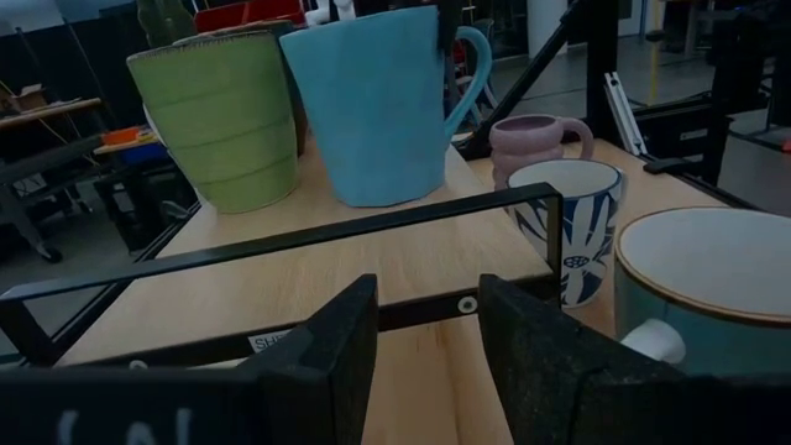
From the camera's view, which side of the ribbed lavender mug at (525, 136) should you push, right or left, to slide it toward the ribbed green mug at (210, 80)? Right.
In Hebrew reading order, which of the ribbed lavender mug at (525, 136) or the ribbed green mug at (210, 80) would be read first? The ribbed lavender mug.
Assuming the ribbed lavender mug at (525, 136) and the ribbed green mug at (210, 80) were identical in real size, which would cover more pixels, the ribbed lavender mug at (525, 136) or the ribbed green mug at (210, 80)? The ribbed green mug.
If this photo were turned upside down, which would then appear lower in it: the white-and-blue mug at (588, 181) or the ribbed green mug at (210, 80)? The ribbed green mug.
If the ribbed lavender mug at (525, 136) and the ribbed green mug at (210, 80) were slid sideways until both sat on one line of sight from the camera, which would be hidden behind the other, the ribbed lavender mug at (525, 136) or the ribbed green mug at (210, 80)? The ribbed lavender mug.
